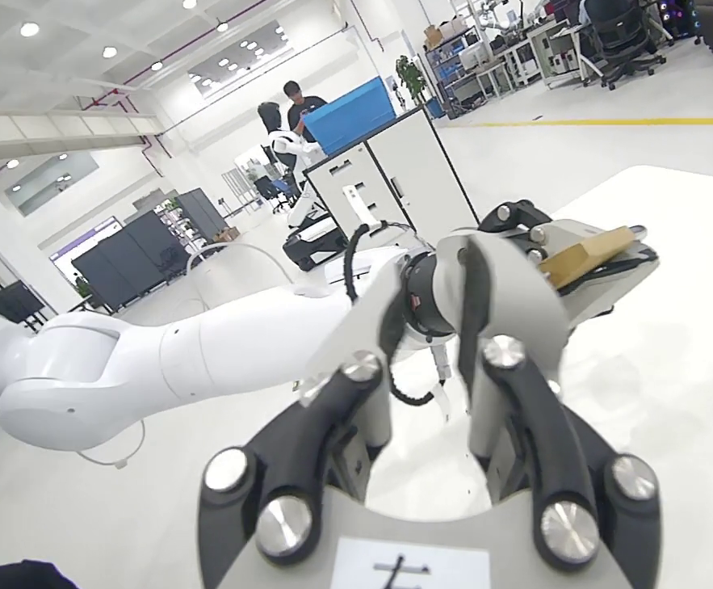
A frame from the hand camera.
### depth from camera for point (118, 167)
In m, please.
It's 5.93 m away.

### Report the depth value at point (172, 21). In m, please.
Around 5.26 m.

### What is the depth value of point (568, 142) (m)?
Roughly 2.84 m.

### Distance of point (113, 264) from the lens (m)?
The depth is 5.10 m.

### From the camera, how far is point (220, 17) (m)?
Roughly 5.57 m.

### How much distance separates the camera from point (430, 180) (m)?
Close to 2.06 m.

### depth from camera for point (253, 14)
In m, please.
Depth: 5.61 m.

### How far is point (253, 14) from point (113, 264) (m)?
The distance is about 4.16 m.

